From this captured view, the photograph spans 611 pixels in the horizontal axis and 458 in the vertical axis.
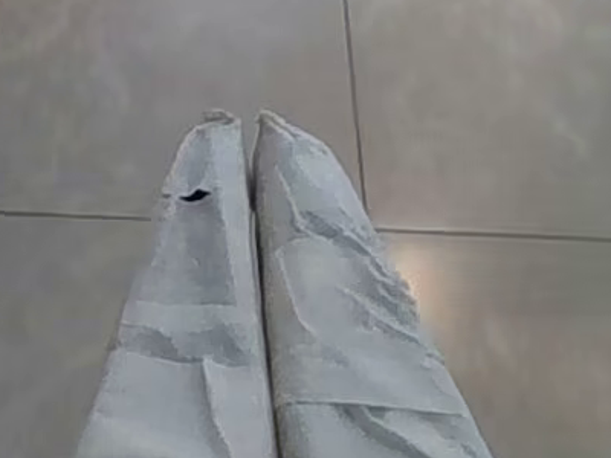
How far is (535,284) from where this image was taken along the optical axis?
3.056 feet

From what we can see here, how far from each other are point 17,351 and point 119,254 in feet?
0.44

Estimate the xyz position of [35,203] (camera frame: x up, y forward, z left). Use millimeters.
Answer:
(24, 916, 258)

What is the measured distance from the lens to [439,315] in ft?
2.95

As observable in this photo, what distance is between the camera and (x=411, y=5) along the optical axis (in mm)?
1160

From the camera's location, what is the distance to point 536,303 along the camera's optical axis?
92.0cm

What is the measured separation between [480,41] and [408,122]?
0.16m

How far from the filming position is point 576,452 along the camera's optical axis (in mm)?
833

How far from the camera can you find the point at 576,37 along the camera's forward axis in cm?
115.4

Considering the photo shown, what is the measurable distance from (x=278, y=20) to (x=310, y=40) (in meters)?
0.05

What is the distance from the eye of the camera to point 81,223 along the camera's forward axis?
910 millimetres

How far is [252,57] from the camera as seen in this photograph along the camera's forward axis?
1.08m

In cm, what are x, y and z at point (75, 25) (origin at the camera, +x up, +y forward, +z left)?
(22.8, 107.7, 25.9)

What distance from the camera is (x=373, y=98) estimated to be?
3.466 ft

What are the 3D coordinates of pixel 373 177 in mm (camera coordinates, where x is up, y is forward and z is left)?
(50, 990, -60)

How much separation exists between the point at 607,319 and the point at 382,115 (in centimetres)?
29.5

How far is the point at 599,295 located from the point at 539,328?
70 millimetres
